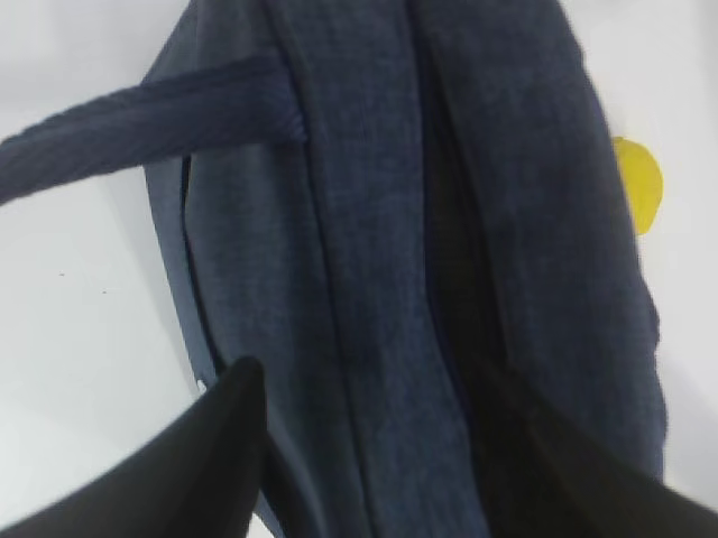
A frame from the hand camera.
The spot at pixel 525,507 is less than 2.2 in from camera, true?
no
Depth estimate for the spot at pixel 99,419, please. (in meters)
I'd estimate 0.277 m.
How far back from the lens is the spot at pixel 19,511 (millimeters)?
267 mm from the camera.
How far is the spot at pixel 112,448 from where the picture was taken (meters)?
About 0.281 m from the camera.
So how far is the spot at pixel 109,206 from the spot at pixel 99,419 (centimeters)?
Approximately 10.6 cm.
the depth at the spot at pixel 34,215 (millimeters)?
259 mm.
